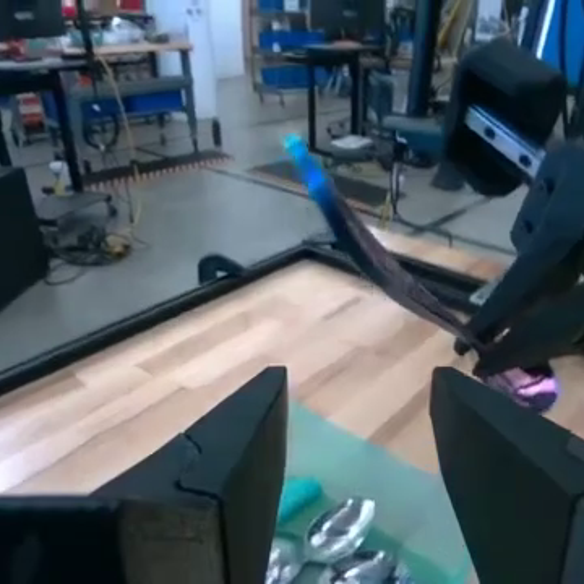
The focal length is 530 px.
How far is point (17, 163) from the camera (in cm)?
367.9
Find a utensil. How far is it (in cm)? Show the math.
Location: (334, 536)
Endpoints: (306, 551), (376, 510)
Size in the image = sqrt((376 - 306)^2 + (551 - 510)^2) = 81 px
Physical size: about 5.8 cm
Depth = focal length * physical size / size in the image = 530 * 5.8 / 81 = 38.0 cm
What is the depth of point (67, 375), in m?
0.567
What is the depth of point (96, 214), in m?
3.475
